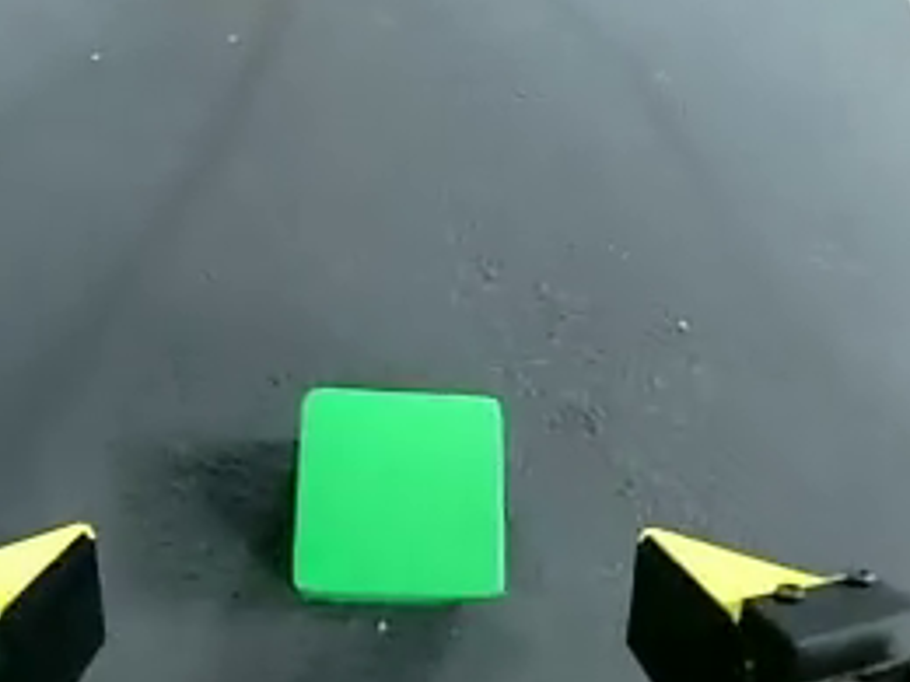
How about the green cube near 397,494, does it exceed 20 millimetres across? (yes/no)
yes

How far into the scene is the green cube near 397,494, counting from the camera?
4.2 inches

